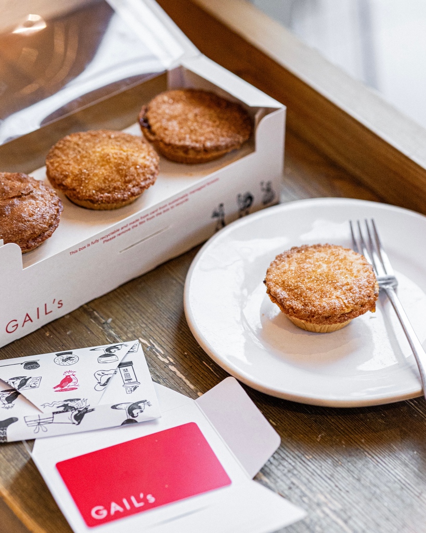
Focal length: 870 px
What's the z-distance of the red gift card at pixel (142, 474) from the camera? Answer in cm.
44.6
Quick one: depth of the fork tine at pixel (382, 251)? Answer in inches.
21.4
